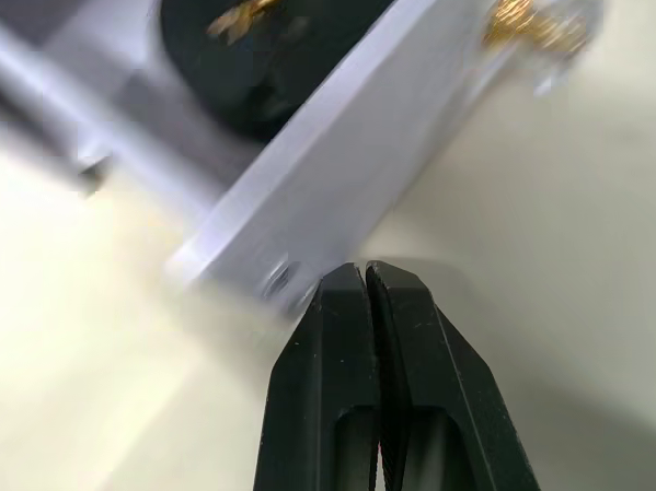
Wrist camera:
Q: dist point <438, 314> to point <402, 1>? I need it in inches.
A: 1.9 inches
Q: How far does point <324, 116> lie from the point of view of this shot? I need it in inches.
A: 2.4 inches
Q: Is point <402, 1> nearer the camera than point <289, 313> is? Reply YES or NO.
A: YES
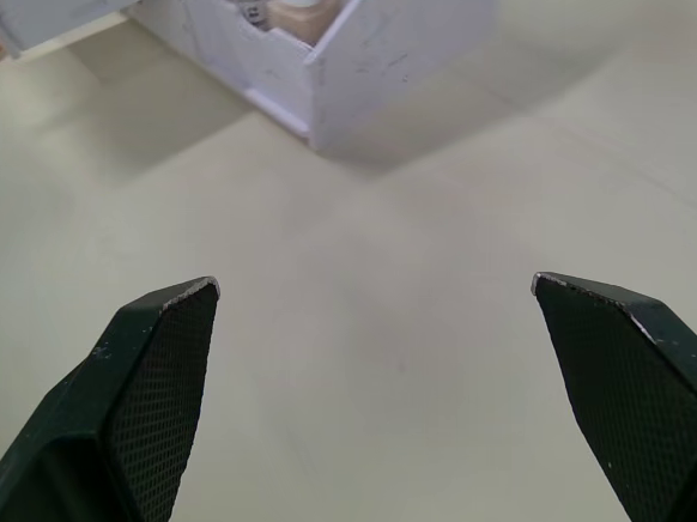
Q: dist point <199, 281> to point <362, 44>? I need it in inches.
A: 8.3 inches
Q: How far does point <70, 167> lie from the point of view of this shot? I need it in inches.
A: 11.3 inches
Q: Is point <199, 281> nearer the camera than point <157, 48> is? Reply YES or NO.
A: YES
